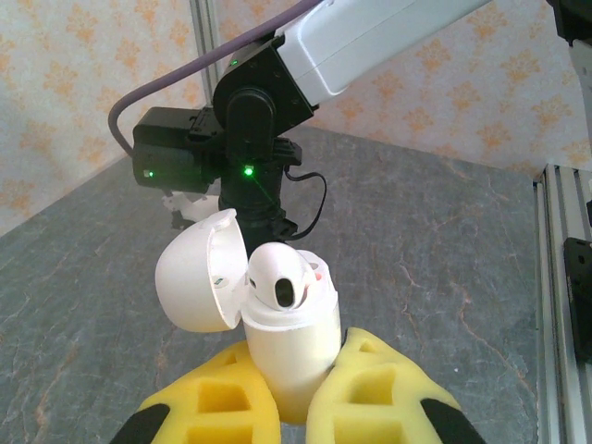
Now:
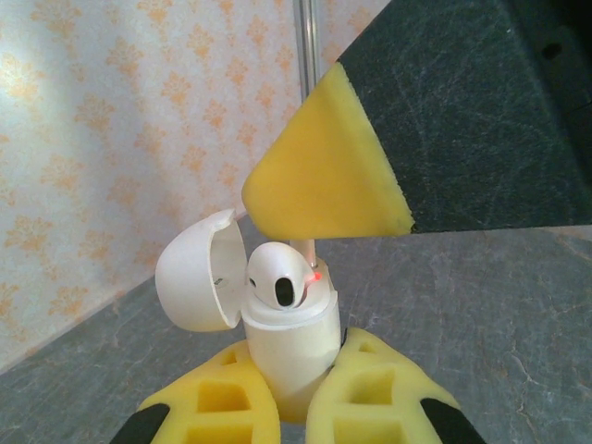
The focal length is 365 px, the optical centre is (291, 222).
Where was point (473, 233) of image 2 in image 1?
[369, 158]
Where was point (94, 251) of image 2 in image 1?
out of view
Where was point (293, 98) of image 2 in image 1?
[182, 14]
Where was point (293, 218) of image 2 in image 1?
moved
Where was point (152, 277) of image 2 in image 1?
[24, 222]
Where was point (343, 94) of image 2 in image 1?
moved
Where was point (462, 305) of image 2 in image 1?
[358, 225]
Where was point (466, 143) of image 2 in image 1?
moved
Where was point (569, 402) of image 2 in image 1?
[442, 298]
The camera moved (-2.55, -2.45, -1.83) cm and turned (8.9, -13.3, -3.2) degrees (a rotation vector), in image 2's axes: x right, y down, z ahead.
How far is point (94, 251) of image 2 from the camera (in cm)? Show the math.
In image 1: out of view, so can't triangulate
Depth by eye ~ 56.9 cm
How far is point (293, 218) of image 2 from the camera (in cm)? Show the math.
In image 1: it moved, so can't triangulate
Depth by eye ~ 8.1 cm
